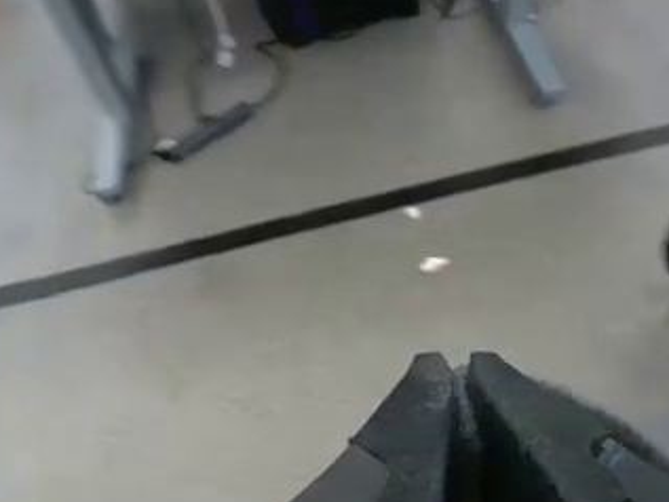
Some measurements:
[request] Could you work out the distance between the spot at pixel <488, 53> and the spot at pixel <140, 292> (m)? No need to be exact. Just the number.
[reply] 1.2
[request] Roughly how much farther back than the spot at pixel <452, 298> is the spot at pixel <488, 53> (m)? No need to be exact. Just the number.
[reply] 0.6
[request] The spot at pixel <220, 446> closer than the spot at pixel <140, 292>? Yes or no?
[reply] Yes.
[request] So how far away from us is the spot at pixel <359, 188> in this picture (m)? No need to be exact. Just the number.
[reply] 1.7
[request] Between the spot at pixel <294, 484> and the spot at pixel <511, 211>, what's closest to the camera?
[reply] spot at pixel <294, 484>
